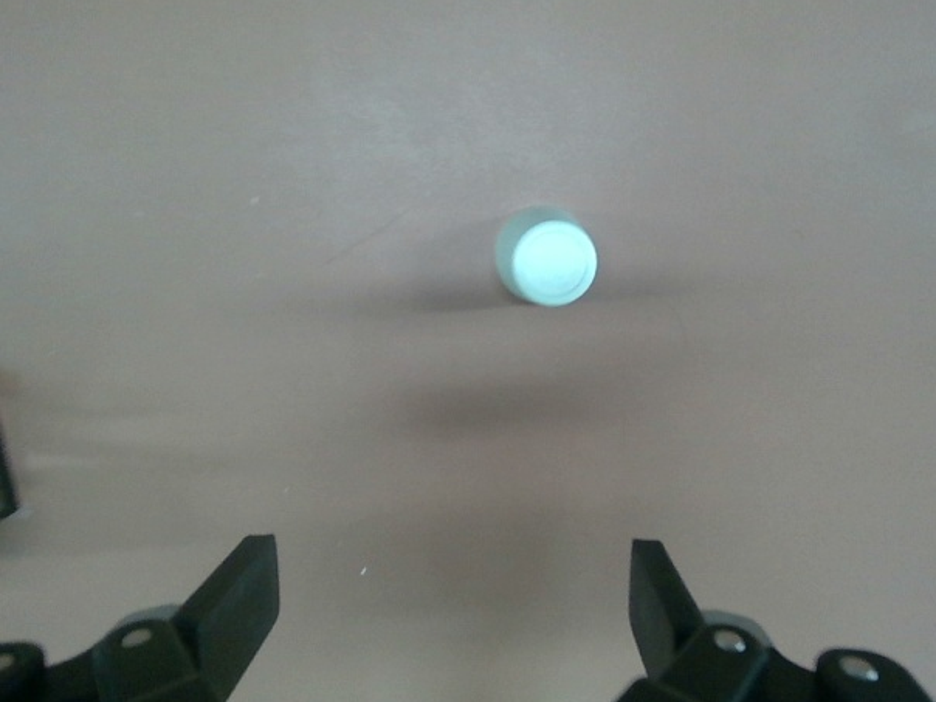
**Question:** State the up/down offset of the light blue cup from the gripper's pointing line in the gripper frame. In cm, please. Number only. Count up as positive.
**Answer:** 8.5

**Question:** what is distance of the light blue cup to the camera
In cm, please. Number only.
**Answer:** 40.0

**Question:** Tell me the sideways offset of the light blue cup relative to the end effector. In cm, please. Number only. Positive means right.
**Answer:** 4.4

